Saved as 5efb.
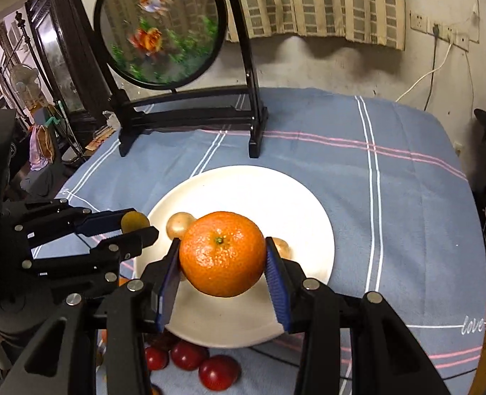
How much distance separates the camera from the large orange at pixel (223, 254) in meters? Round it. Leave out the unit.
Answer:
0.09
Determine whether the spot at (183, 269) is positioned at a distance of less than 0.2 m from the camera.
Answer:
Yes.
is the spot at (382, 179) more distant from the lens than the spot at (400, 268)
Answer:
Yes.
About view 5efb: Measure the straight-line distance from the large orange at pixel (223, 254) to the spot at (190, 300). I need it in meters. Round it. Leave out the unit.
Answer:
0.19
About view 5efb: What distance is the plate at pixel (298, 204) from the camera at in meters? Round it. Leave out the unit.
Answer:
0.29
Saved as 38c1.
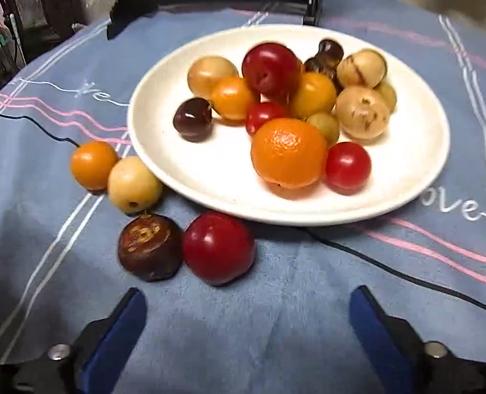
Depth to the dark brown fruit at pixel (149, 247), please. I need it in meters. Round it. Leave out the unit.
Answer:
0.15
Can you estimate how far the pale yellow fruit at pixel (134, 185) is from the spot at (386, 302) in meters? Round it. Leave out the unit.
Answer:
0.16
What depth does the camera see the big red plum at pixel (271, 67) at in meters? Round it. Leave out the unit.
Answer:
0.18
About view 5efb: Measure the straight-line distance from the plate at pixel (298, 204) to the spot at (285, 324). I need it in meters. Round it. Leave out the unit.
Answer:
0.23
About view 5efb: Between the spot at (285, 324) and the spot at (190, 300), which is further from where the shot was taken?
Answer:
spot at (190, 300)
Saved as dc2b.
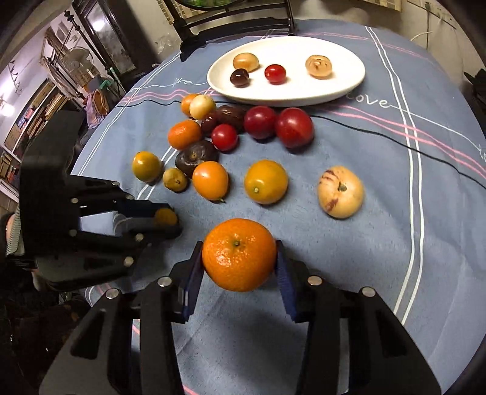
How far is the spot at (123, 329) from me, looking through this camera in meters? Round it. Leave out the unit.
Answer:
0.05
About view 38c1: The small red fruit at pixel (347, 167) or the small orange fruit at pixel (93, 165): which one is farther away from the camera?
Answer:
small orange fruit
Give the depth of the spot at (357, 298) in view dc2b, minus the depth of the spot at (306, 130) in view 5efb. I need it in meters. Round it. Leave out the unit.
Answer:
-0.34
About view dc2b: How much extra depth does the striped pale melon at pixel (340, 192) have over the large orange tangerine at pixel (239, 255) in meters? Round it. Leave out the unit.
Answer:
0.03
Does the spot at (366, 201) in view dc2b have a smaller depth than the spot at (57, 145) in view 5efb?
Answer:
Yes.
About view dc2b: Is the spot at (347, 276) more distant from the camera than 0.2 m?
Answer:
No.
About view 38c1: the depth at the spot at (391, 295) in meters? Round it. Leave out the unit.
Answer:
0.14
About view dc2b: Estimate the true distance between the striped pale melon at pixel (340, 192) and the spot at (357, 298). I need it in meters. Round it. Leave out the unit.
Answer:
0.08
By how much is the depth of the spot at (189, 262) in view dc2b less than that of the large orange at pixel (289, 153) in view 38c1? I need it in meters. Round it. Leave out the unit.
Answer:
0.06
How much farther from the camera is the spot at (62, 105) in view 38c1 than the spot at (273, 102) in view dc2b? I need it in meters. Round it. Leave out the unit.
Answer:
0.11
